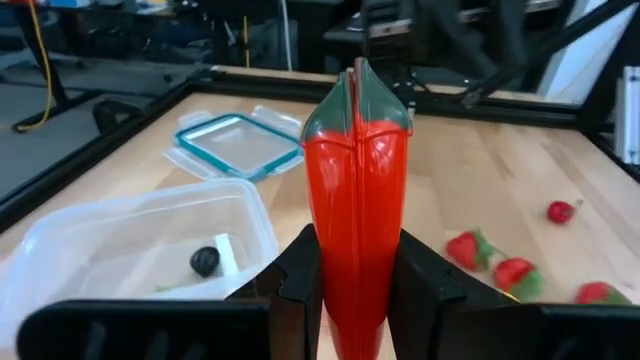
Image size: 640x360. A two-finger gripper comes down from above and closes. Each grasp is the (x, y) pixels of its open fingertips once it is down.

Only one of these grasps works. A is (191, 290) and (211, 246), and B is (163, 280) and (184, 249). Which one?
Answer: A

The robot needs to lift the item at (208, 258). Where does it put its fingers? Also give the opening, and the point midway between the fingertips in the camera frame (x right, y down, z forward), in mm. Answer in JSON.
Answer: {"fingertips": [[177, 282], [234, 254]], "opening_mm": 51, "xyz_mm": [-100, 73, 279]}

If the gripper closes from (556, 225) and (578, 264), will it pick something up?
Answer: No

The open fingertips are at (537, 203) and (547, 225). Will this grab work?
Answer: No

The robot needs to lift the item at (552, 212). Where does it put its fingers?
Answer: [[537, 206], [578, 226]]

